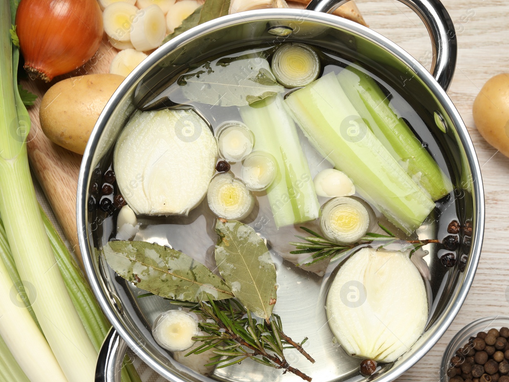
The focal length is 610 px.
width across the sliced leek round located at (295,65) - 2.8cm.
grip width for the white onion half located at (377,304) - 5.5cm.
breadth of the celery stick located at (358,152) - 2.7cm.
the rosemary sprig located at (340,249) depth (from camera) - 34.3cm.
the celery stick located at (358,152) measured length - 10.2cm.
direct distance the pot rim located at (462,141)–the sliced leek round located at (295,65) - 10.5cm.
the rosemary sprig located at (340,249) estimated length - 8.3cm.
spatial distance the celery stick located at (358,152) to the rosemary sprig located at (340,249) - 5.5cm.
